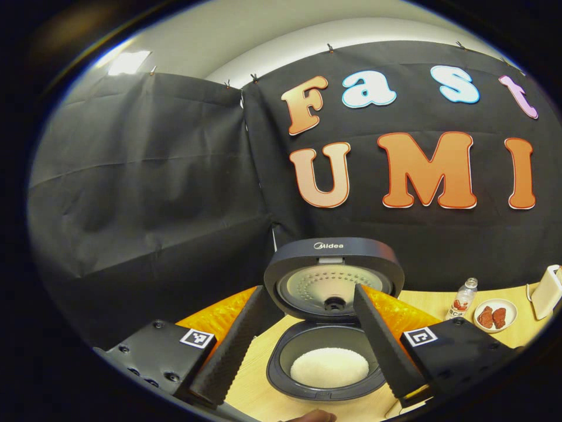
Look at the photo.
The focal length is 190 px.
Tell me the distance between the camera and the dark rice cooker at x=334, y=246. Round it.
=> 23 centimetres
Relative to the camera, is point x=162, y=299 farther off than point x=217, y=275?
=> no
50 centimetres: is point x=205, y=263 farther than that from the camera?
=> yes
